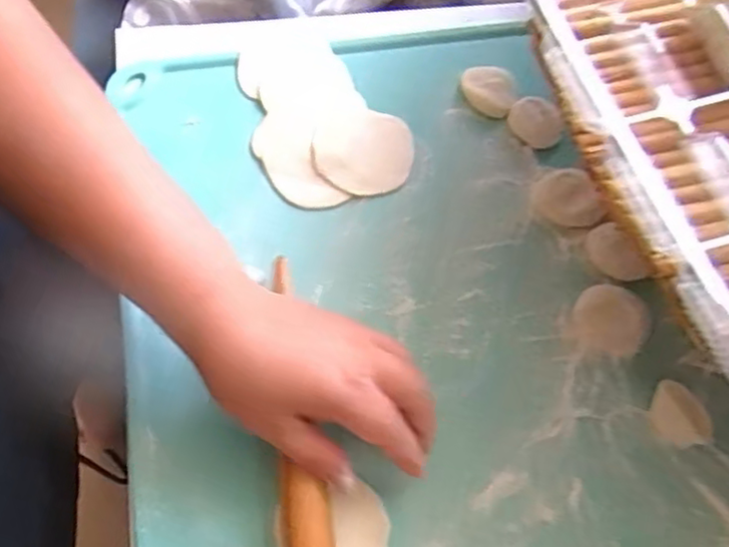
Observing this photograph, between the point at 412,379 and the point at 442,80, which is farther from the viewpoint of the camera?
the point at 442,80

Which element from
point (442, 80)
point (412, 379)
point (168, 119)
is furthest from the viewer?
point (442, 80)

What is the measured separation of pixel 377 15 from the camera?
489 millimetres

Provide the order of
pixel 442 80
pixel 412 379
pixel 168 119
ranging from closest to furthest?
pixel 412 379, pixel 168 119, pixel 442 80

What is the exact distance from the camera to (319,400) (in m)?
0.300

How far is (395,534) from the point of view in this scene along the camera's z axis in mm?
349

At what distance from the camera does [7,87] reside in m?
0.259

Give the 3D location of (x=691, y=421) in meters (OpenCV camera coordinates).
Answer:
(0.171, 0.082, 0.397)

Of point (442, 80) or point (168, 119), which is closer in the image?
point (168, 119)

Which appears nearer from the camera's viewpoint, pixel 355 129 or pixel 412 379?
pixel 412 379

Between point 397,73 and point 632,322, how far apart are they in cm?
22.0

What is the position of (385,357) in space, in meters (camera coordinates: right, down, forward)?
(0.007, 0.042, 0.330)

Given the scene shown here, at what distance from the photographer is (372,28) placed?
0.485 meters

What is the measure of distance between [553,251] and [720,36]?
142 millimetres

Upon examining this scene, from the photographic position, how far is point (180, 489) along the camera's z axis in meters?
0.335

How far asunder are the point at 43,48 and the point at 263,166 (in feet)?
0.554

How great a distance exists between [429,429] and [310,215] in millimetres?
151

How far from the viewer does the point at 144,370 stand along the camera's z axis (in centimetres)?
35.1

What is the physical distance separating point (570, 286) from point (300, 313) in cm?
18.3

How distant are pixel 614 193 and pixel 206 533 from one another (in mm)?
256

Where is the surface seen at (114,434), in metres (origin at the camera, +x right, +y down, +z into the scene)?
(-0.346, 0.222, 0.841)

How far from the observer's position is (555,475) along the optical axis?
379 mm

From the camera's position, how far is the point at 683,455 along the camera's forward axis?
39.6 cm
